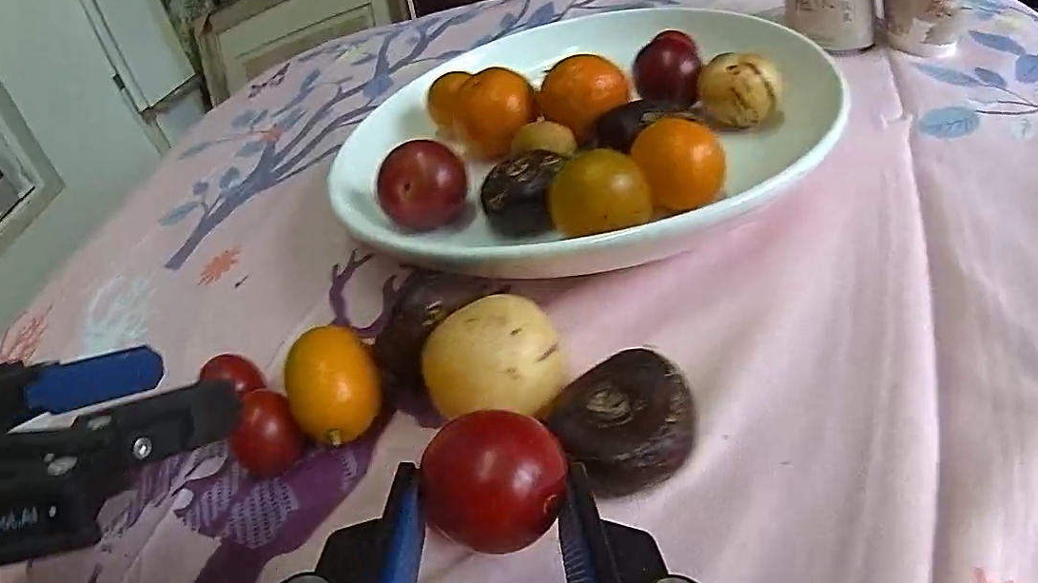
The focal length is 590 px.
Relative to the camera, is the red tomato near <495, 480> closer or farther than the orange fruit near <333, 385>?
closer

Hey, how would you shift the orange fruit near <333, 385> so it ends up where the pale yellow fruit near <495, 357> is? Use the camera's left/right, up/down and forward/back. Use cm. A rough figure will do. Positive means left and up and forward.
(-5, +1, -2)

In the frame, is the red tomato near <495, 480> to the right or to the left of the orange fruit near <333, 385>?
right

